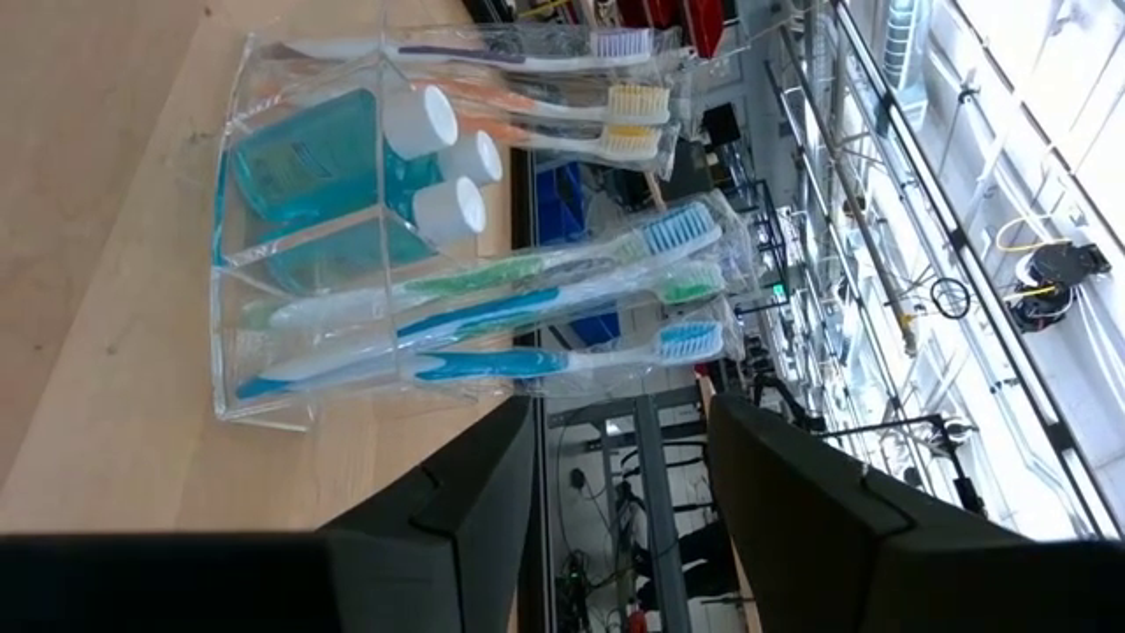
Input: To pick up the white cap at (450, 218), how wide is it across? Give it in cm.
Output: 2.7 centimeters
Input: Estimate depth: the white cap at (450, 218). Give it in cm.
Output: 21.0 centimeters
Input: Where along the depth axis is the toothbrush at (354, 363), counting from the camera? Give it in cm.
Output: 19.7 centimeters
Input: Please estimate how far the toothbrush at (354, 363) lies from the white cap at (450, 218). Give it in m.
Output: 0.062 meters
